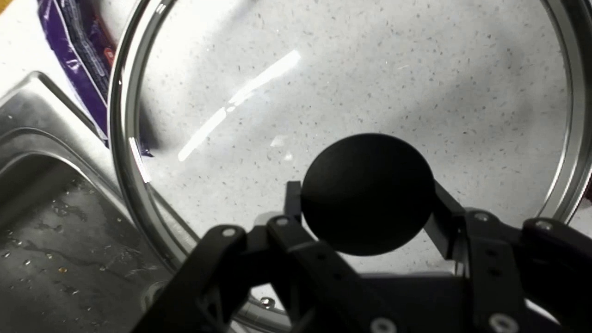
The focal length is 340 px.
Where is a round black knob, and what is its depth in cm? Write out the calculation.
Pixel: (368, 194)
Edges: (337, 141), (398, 247)
Span in pixels = sqrt((398 - 337)^2 + (247 - 141)^2) = 122 px
Actual span ≈ 5.4 cm
Depth = focal length * actual span / span in pixels = 340 * 5.4 / 122 = 15.0 cm
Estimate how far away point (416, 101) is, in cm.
25.4
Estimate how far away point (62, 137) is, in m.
0.292
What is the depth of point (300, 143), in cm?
27.5
